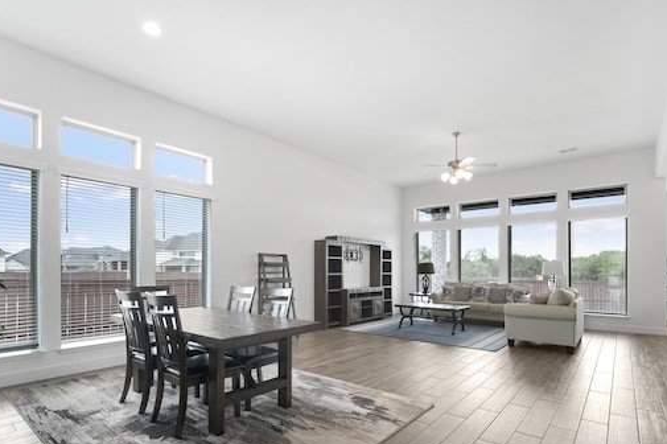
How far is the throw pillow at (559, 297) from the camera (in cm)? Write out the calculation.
Edge pixels: (548, 296), (575, 297)
Physical size ≈ 36.7 cm
Apparent size = √((575 − 548)² + (297 − 296)²) = 27 px
Focal length ≈ 360 px
Distance from the camera = focal length × physical size ÷ apparent size = 360 × 36.7 ÷ 27 = 489.3 cm
